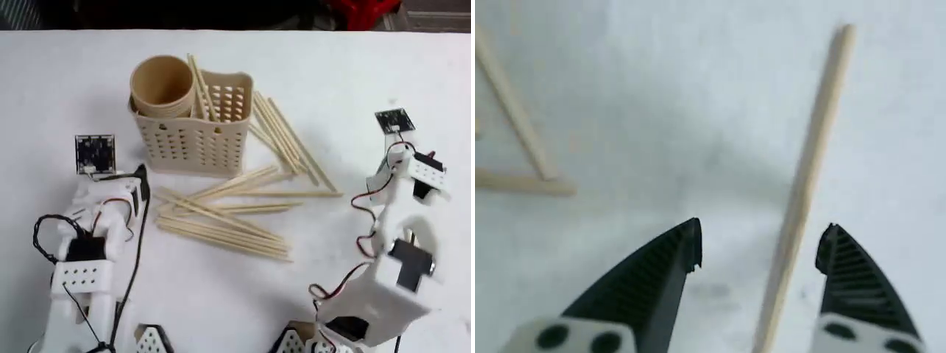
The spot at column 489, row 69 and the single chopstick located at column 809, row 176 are 14 cm apart.
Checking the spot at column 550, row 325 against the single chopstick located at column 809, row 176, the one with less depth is the spot at column 550, row 325.
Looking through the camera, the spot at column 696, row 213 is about 16 cm away.
